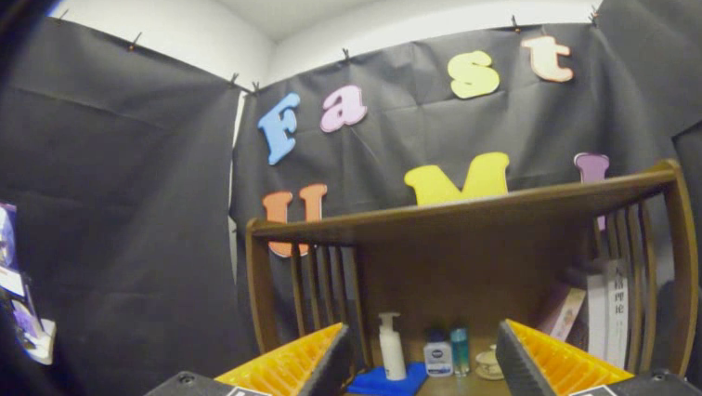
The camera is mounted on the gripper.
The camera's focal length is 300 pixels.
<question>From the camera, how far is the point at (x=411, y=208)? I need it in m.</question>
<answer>0.309 m</answer>
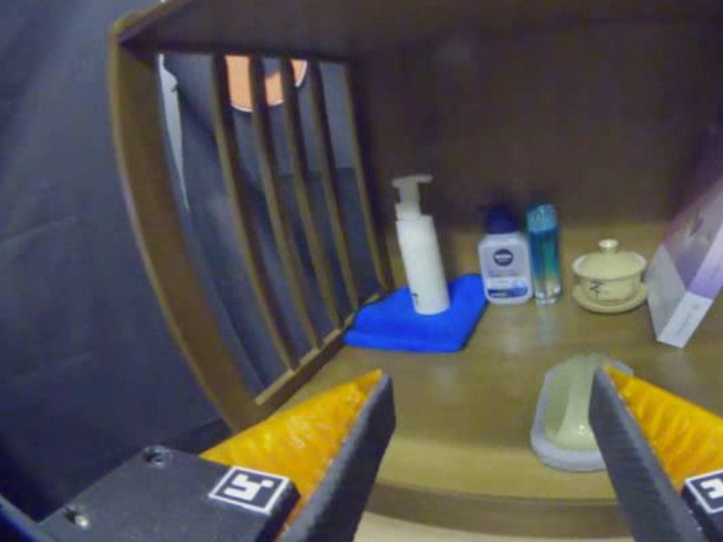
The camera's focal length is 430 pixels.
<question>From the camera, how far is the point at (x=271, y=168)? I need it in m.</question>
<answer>0.414 m</answer>
